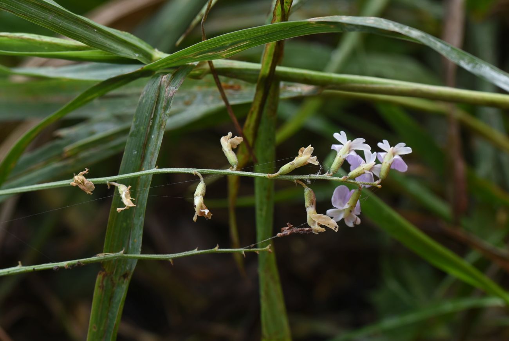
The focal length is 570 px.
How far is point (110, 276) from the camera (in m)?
0.142
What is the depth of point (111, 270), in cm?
14.2
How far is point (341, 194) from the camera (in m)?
0.137
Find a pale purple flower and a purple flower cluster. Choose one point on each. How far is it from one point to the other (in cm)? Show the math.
Pale purple flower: at (345, 206), depth ≈ 13.5 cm
Purple flower cluster: at (361, 173), depth ≈ 12.8 cm
Offset in the image plane ≈ 0.8 cm
Depth offset = 13.5 - 12.8 = 0.7 cm
Distance = √(offset in the image plane² + depth offset²) = √(0.8² + 0.7²) = 1.1 cm
